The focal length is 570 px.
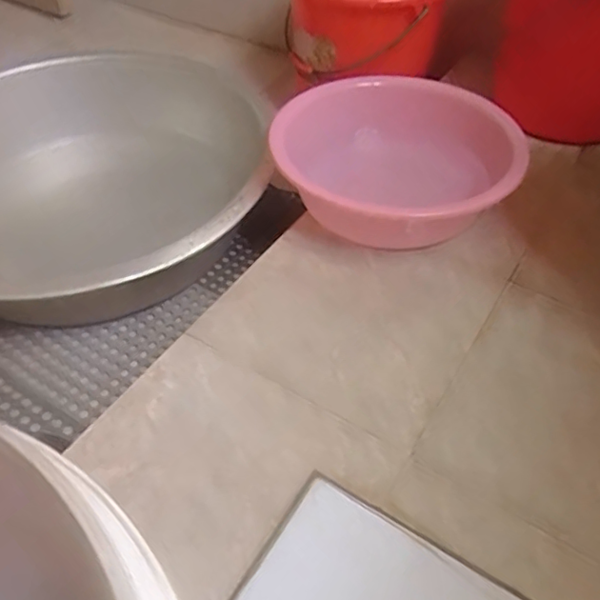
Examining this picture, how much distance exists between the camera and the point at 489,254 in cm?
75.4

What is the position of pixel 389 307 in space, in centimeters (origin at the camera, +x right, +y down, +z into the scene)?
(10.9, 0.9, 69.6)

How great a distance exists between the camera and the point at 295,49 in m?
1.038

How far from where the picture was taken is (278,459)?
0.565 metres

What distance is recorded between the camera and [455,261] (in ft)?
2.409

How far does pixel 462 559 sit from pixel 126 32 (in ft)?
5.181

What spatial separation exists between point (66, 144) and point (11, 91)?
0.531 feet

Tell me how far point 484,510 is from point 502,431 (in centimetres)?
8.8

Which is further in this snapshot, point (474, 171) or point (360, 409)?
point (474, 171)

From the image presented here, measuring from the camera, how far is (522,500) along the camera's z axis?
53.5 cm

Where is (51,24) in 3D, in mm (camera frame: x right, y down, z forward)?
(-669, -743, 1533)

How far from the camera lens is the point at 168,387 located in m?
0.629

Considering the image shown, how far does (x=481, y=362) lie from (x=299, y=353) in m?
0.204

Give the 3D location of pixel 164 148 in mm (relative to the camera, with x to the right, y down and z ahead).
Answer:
(-266, -298, 1115)

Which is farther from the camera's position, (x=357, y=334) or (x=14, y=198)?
(x=14, y=198)

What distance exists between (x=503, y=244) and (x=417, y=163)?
0.527 feet

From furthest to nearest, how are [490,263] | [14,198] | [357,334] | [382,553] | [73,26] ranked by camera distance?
1. [73,26]
2. [14,198]
3. [490,263]
4. [357,334]
5. [382,553]

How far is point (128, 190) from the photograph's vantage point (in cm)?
112.1

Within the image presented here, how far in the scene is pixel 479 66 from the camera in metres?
0.917

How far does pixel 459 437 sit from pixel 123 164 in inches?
33.79

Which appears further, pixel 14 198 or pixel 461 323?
pixel 14 198

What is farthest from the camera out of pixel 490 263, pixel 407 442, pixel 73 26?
pixel 73 26

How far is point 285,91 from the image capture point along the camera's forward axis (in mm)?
1319
